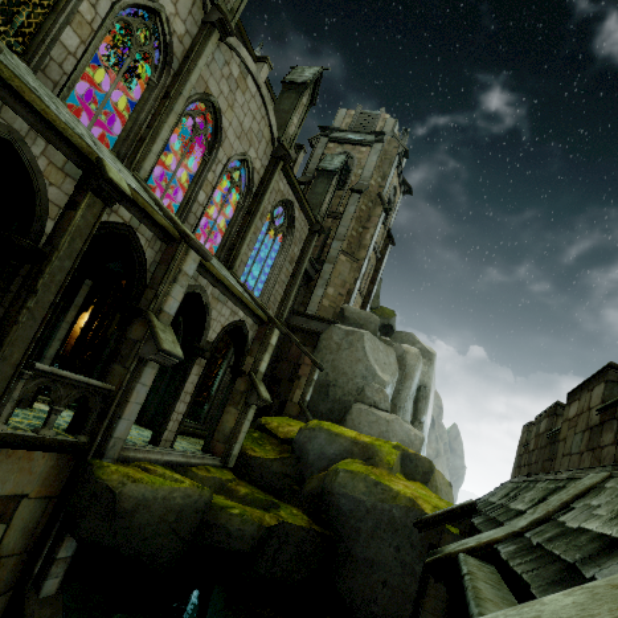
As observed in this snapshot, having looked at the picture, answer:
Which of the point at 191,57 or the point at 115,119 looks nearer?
the point at 191,57

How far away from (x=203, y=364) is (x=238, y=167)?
886 centimetres

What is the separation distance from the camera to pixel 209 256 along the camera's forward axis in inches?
459

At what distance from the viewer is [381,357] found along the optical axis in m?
24.8

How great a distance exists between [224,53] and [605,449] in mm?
16481

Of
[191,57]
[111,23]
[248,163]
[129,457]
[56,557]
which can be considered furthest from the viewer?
[248,163]

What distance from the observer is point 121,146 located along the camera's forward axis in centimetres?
1287

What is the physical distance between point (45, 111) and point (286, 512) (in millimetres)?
11596

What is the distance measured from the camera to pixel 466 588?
11.1 ft

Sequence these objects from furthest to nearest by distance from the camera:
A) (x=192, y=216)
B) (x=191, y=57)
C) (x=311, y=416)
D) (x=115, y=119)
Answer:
(x=115, y=119), (x=311, y=416), (x=192, y=216), (x=191, y=57)

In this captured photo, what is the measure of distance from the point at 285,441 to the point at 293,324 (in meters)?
9.32

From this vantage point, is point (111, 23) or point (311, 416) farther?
point (311, 416)

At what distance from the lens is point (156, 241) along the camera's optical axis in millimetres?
10928

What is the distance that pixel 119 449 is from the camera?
10.0m

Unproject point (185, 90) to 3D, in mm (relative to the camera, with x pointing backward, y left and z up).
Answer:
(-13864, 3767, 6699)

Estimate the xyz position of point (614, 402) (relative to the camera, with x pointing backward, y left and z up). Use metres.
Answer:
(-6.17, -4.70, -1.45)

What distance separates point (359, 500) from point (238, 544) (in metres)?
3.93

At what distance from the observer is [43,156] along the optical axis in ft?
26.5

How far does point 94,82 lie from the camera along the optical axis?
25441 mm

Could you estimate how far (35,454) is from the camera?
28.4 feet

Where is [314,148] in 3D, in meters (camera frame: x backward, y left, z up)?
(-32.95, -0.49, 11.96)

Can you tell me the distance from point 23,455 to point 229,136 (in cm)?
1297

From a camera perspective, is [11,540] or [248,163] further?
[248,163]
